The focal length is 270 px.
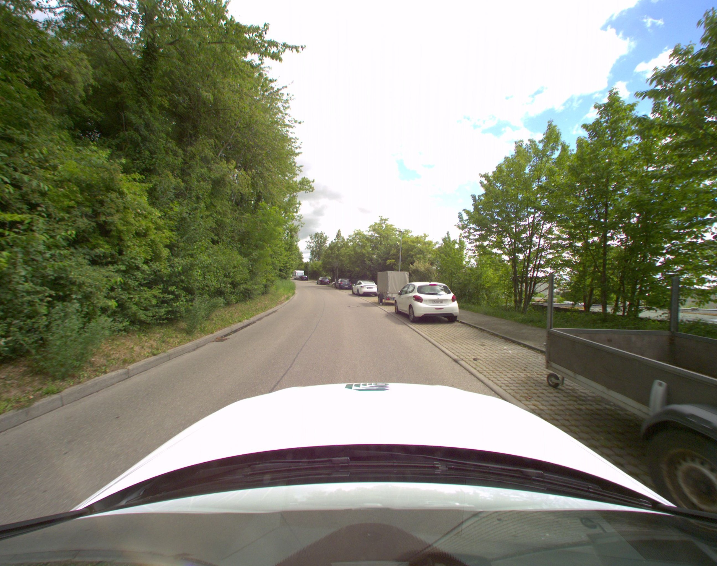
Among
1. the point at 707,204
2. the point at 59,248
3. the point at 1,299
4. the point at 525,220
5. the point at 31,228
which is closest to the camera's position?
the point at 1,299

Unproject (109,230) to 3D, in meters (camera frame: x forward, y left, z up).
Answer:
(5.38, 5.09, 1.01)

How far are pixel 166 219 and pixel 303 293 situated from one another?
78.7 ft

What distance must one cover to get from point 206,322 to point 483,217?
10.6 meters

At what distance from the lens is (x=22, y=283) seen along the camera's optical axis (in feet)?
12.0

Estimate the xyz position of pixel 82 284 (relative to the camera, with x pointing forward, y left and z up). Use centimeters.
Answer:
(430, 450, -4)

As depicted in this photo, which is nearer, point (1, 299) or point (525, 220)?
point (1, 299)

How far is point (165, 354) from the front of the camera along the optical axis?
17.9 feet

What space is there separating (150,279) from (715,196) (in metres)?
12.0

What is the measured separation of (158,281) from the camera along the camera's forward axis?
6225 millimetres

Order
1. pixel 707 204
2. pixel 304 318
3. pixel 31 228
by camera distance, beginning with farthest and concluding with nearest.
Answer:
1. pixel 304 318
2. pixel 707 204
3. pixel 31 228

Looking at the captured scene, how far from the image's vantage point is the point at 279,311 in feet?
45.5

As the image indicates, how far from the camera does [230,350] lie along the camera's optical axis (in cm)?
617

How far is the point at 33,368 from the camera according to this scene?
3.64 meters

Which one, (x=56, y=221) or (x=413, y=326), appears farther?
(x=413, y=326)

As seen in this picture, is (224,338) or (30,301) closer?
(30,301)

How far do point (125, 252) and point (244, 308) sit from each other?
20.4 ft

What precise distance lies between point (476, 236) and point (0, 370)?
13202 mm

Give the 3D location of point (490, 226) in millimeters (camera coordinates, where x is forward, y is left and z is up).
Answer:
(13200, -6265, 2678)

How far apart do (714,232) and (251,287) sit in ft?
51.1

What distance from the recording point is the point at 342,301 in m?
19.5

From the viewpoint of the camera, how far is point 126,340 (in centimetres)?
527

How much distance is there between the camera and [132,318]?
556cm
